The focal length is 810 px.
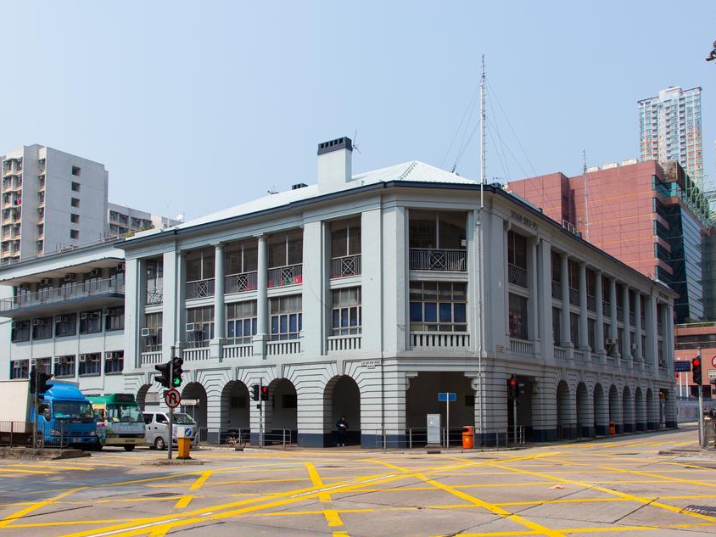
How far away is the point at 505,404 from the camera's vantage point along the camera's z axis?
38.2 metres

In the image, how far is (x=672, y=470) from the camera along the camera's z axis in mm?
22573

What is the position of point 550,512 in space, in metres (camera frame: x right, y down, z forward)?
(3.30, 4.20, 14.07)

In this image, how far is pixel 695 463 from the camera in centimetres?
2503

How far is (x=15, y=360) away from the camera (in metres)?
59.9

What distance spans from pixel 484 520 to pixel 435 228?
26.2 m

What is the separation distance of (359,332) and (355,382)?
310cm

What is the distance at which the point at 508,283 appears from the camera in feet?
135

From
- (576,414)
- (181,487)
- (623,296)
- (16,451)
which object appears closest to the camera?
(181,487)

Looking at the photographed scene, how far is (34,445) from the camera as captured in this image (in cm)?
2979

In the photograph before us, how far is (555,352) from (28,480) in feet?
103

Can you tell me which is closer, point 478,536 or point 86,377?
point 478,536

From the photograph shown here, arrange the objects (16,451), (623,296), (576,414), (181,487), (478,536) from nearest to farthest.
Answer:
(478,536) → (181,487) → (16,451) → (576,414) → (623,296)

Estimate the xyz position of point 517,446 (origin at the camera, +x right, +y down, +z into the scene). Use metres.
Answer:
(7.27, 8.10, 37.18)

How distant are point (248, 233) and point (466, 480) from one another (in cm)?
2583

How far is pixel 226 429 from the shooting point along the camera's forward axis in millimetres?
42976

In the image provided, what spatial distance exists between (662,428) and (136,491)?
187ft

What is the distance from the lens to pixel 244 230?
43.8 meters

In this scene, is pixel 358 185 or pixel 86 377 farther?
pixel 86 377

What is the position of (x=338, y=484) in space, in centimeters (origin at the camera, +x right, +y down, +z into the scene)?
(-45, 510, 1919)

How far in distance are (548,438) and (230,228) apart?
66.6ft

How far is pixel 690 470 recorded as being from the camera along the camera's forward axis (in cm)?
2252

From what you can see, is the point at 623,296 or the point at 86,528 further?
the point at 623,296
